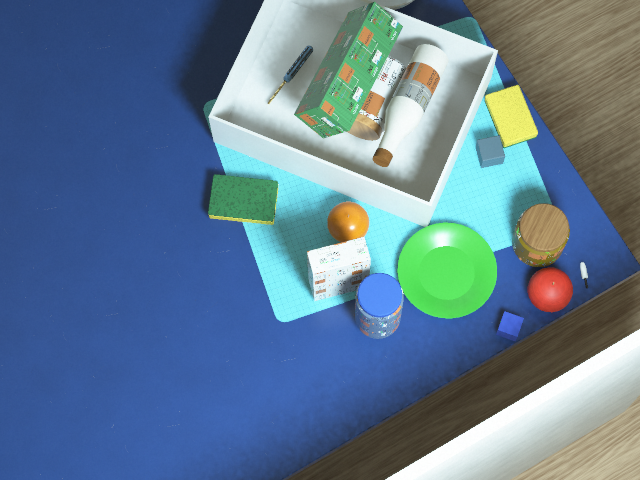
**depth from camera for the jar at (x=378, y=305)**
About 255 centimeters.

**Point (x=64, y=205) — depth?**
That's 277 centimeters.

**How far is the box at (x=338, y=268) from where the picture was taken?**
The box at (x=338, y=268) sits about 255 centimeters away.

**What's the z-distance of point (x=446, y=162) from the camera?**
265 centimeters.

**Point (x=426, y=224) — depth?**
Around 273 centimeters.

